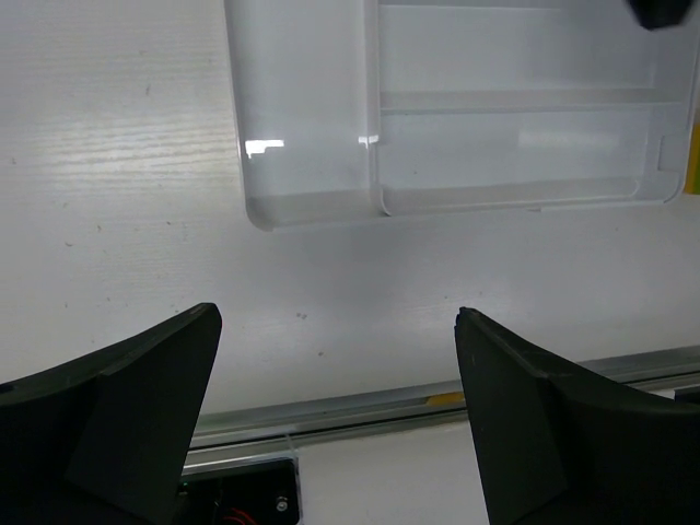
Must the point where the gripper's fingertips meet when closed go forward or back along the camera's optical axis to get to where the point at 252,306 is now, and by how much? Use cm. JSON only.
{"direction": "forward", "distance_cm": 21.3}

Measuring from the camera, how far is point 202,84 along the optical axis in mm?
315

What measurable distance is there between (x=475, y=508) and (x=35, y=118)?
1.737 feet

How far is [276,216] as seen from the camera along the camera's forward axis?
13.63 inches

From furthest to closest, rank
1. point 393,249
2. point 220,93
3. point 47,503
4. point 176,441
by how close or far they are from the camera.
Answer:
1. point 393,249
2. point 220,93
3. point 176,441
4. point 47,503

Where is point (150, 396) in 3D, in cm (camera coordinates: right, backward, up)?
(-4.7, -10.0, -3.0)

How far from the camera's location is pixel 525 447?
87mm

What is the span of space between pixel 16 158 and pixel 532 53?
403 mm

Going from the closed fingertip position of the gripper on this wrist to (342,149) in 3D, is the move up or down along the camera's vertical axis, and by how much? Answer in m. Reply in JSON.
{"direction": "up", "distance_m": 0.110}

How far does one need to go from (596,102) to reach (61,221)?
0.448 metres

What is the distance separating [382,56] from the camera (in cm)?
33.0

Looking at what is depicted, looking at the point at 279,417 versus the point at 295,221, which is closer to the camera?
the point at 295,221

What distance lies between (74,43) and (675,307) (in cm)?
58.4

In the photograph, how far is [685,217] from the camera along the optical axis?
0.417 metres

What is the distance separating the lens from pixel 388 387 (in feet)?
1.327

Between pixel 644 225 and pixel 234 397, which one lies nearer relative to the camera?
pixel 234 397

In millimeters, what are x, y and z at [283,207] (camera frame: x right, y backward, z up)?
(-53, -346, 48)

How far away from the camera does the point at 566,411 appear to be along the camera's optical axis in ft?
0.234

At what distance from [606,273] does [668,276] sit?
73 mm

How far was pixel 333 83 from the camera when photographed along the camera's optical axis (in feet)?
1.080

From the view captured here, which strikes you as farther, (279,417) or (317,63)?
(279,417)

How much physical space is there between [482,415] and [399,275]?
0.868ft

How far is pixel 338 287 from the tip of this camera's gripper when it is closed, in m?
0.222

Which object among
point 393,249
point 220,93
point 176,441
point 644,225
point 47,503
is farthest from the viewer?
point 644,225

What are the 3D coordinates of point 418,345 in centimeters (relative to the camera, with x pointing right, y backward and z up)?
(6.3, -39.9, -7.3)

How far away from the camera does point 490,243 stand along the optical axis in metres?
0.387

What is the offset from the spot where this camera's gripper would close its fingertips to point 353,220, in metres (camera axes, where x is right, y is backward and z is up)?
(0.009, -0.207, 0.055)
